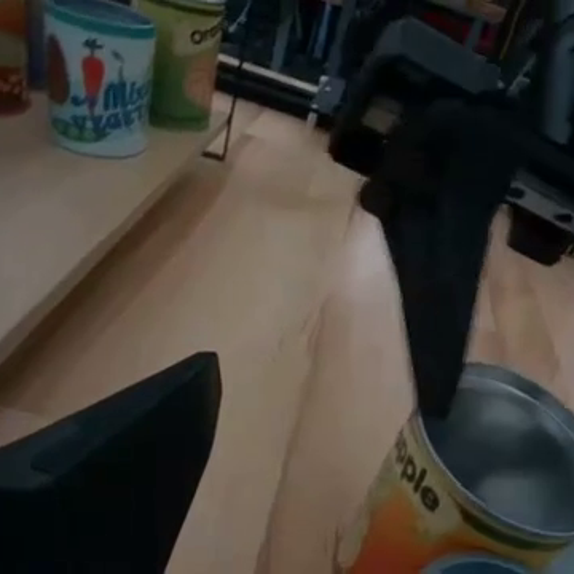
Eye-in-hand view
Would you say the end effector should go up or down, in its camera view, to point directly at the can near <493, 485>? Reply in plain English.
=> To point straight at the can near <493, 485>, the robot's hand shifts in its camera picture down.
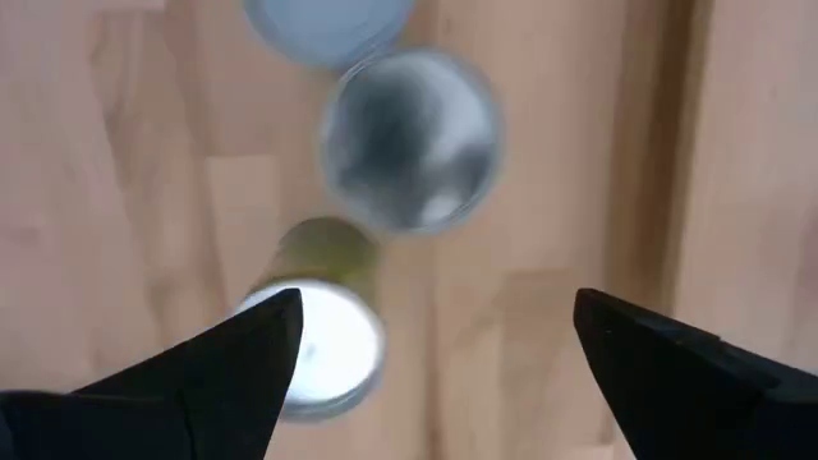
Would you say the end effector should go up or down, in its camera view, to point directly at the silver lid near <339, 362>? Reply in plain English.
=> To point straight at the silver lid near <339, 362>, the robot's hand shifts in its camera picture down.
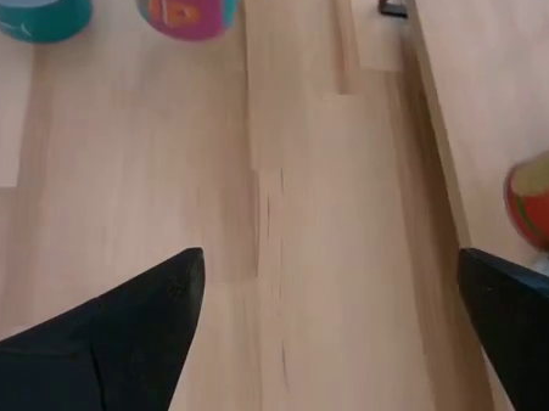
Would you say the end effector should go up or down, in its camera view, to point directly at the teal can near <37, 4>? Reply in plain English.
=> To point straight at the teal can near <37, 4>, the robot's hand shifts in its camera picture up.
